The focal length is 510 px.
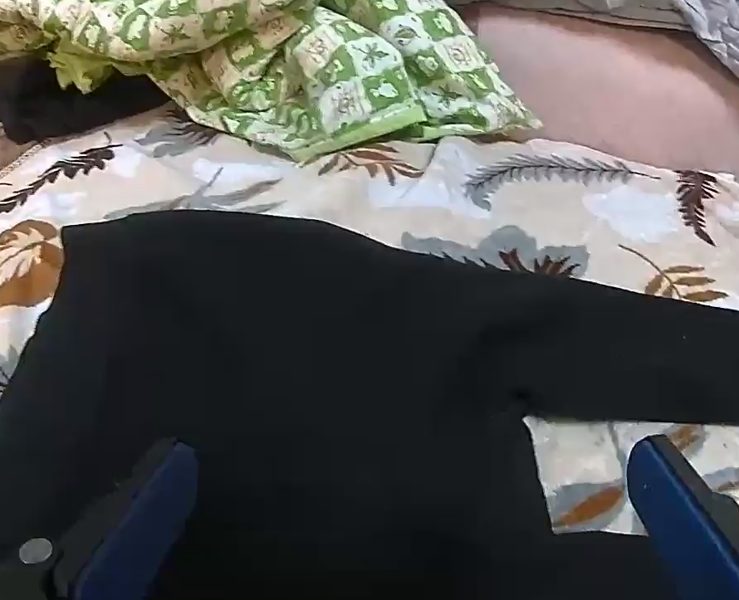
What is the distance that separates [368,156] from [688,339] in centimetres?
32.0

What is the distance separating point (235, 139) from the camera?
1.607 feet

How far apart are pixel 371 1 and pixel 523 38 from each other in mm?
200

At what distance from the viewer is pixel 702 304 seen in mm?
324

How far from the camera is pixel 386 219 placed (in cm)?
39.9

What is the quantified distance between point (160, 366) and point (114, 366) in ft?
0.088

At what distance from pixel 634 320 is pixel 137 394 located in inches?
11.55

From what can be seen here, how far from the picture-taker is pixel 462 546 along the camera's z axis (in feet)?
0.650

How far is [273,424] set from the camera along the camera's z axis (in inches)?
9.03

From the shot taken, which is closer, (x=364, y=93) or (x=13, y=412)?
(x=13, y=412)

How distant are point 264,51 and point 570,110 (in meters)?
0.362

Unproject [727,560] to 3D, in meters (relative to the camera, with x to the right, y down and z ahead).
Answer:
(0.057, 0.044, 0.060)

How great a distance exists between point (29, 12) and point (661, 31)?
71.8 centimetres

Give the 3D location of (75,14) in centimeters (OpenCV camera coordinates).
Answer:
(-30.0, -27.9, 39.1)

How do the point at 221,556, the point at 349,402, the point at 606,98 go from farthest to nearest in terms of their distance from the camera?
1. the point at 606,98
2. the point at 349,402
3. the point at 221,556

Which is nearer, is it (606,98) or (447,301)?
(447,301)

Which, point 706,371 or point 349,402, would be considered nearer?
point 349,402

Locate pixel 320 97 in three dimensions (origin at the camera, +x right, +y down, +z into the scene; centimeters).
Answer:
(-4.7, -18.4, 44.1)

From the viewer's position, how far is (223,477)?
0.212 m

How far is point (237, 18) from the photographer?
1.329 feet

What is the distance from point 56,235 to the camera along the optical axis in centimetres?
35.6

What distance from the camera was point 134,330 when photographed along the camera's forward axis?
0.252 m

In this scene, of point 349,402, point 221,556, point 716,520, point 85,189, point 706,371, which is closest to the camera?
point 716,520
